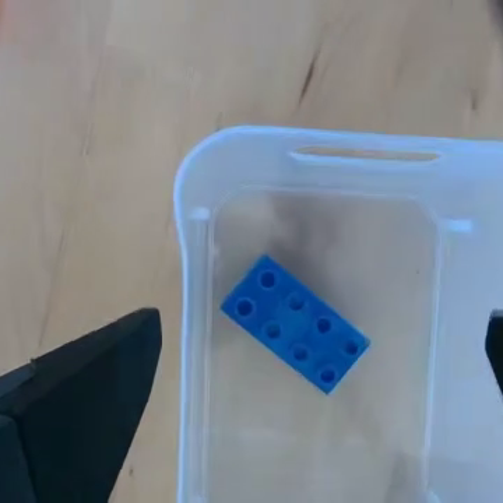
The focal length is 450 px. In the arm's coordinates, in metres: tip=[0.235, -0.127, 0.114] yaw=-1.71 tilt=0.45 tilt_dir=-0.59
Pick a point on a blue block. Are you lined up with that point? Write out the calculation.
Blue block: pixel (295, 324)
Where the gripper would land: (260, 310)
Error right in the image ≈ 0.015 m
Error up in the image ≈ -0.007 m
Image right, in the arm's axes = (cos(yaw), sin(yaw)) = (cos(-1.71), sin(-1.71)) = (-0.139, -0.990)
Image up, in the arm's axes = (-sin(yaw), cos(yaw)) = (0.990, -0.139)
Move = error right × image right + error up × image up = 0.015 × (-0.139, -0.990) + (-0.007) × (0.990, -0.139) = (-0.009, -0.014) m
Goal = tip + move = (0.235, -0.127) + (-0.009, -0.014) = (0.226, -0.141) m
Length of the move = √((-0.009)² + (-0.014)²) = 0.017 m
Lined up (within 0.02 m)? 0.017 < 0.02, so yes
